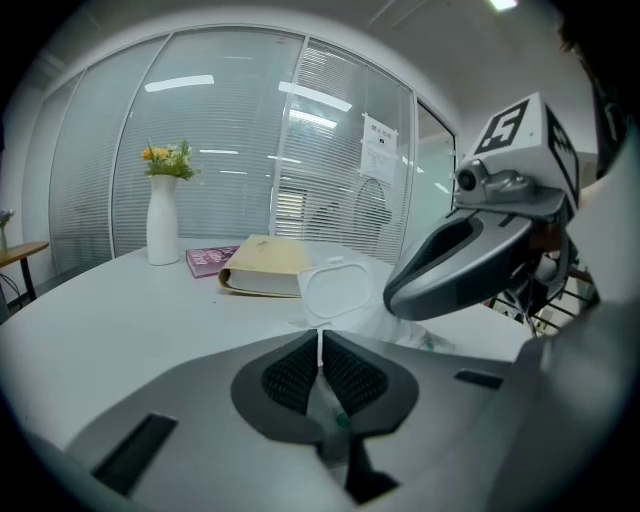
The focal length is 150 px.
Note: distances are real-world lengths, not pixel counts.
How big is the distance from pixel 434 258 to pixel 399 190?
1.311 metres

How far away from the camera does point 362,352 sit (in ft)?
0.237

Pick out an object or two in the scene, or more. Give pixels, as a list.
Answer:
- pack (320,351)

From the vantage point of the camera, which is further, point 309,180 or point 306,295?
point 309,180

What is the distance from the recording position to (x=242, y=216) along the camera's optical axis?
2.550ft

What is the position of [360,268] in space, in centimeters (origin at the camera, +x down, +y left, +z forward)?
(1.3, -4.4, 16.1)

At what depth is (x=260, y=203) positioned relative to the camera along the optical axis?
797mm

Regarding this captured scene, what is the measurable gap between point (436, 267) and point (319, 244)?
80.6 cm

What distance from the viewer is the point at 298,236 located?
927mm

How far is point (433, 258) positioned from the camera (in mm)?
112

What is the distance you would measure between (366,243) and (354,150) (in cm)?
68.6

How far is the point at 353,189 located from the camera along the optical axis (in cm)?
98.3

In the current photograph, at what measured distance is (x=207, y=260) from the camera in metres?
0.306

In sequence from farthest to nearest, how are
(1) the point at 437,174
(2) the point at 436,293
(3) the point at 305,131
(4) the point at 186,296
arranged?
(1) the point at 437,174, (3) the point at 305,131, (4) the point at 186,296, (2) the point at 436,293

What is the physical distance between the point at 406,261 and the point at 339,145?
105.8 centimetres

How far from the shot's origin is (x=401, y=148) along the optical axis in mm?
1051

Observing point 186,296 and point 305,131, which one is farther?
point 305,131

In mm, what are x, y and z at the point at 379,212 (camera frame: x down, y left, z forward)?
(-344, -463, 1114)
